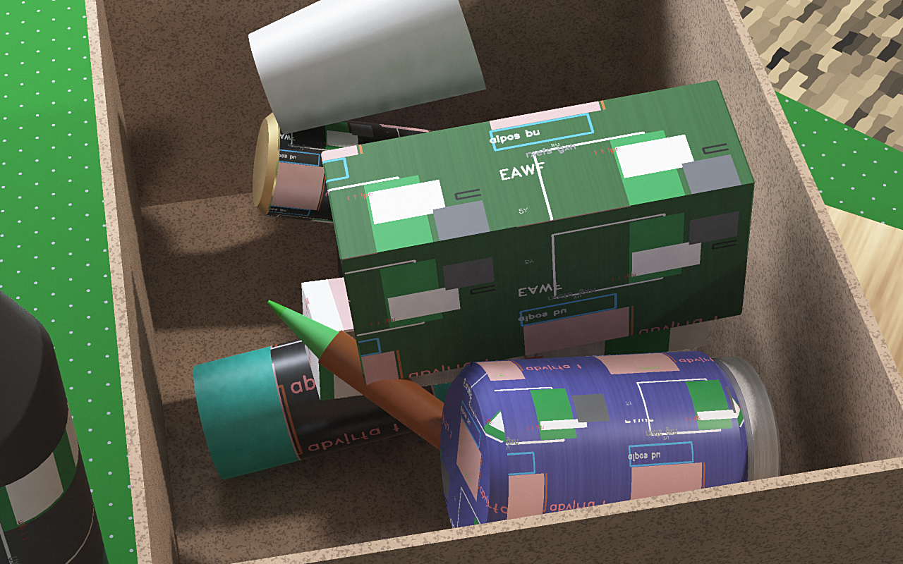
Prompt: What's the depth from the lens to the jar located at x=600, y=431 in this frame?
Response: 73.7 centimeters

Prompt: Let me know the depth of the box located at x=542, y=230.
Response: 75.4 centimeters

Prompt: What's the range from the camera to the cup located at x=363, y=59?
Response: 86.8 centimeters

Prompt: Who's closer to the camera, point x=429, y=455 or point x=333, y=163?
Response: Point x=333, y=163

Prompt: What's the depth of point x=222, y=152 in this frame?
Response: 105.4 centimeters

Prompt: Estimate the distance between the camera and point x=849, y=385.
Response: 76.8 centimeters

